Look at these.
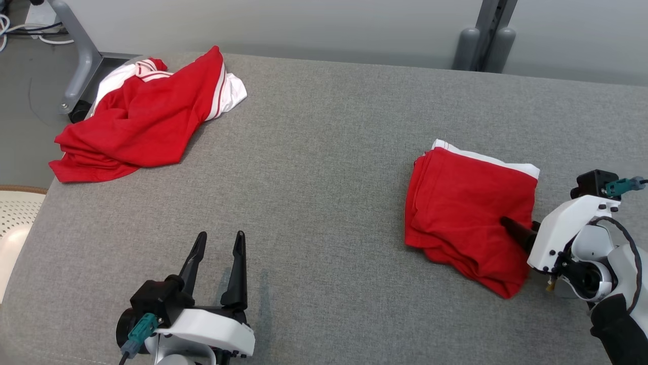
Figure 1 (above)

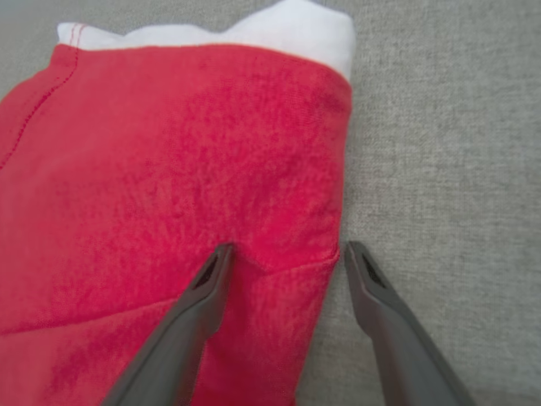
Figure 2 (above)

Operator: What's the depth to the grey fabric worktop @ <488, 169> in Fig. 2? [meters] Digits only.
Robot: 0.080
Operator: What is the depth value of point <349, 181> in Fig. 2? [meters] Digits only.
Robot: 0.095
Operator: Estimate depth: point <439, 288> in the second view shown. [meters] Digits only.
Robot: 0.077
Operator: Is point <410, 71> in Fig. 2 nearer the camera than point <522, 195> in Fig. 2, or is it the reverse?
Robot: point <522, 195> in Fig. 2
